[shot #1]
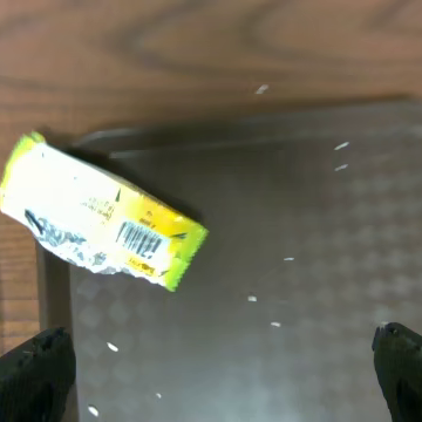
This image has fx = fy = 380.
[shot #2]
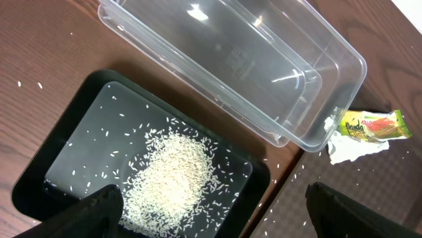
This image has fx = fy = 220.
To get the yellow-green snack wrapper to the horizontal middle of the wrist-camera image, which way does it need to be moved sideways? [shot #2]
left
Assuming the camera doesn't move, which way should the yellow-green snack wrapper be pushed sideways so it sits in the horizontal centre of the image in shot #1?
right
